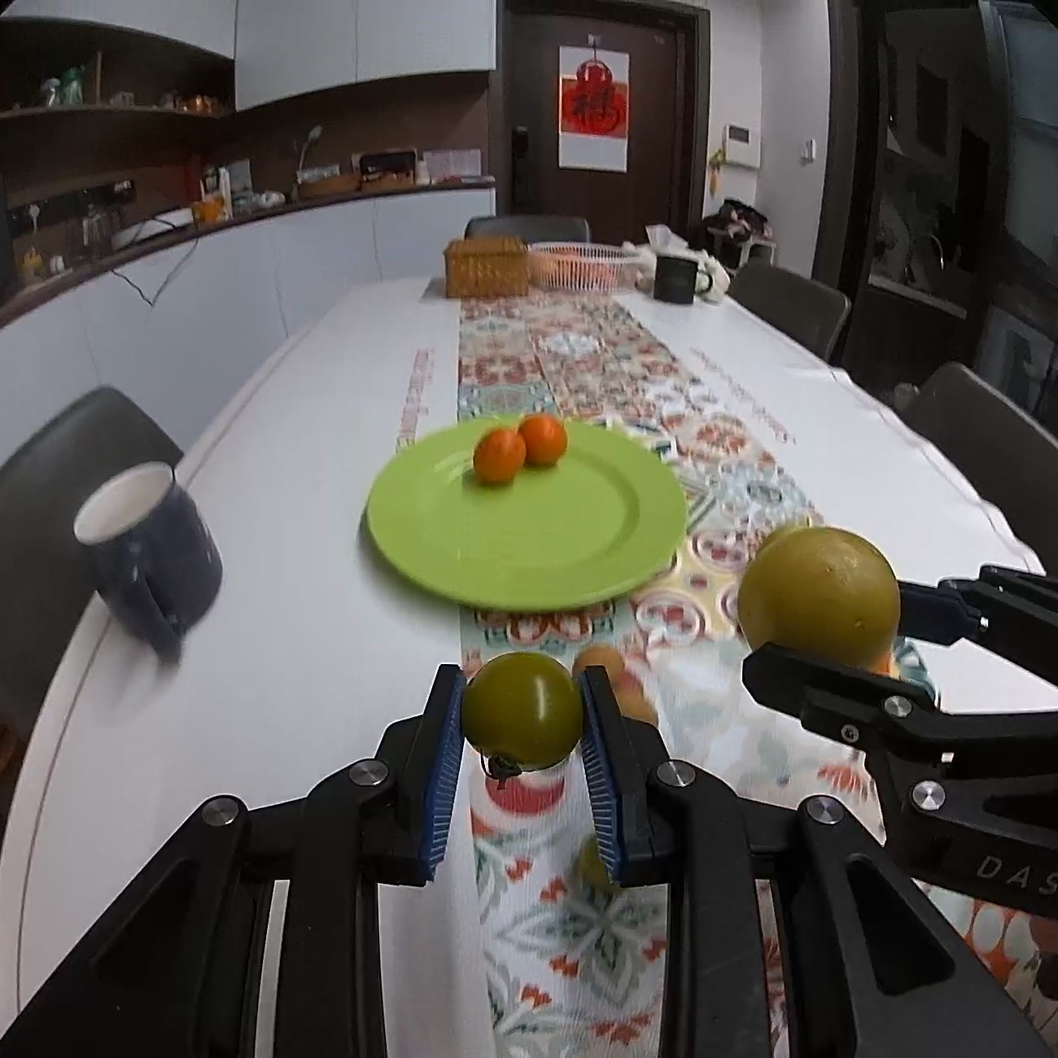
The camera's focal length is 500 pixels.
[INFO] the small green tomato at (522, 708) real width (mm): 26
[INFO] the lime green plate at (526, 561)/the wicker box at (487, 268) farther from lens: wicker box
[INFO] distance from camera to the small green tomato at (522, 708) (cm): 9.9
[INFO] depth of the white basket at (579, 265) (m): 0.872
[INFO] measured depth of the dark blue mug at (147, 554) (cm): 22.8
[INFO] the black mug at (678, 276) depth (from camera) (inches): 32.9
